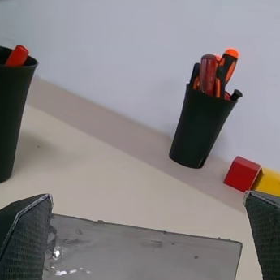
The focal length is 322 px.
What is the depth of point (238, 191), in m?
0.477
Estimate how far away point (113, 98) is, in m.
0.691
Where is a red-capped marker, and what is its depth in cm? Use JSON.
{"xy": [17, 54], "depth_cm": 26.2}
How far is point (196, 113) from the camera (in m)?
0.479
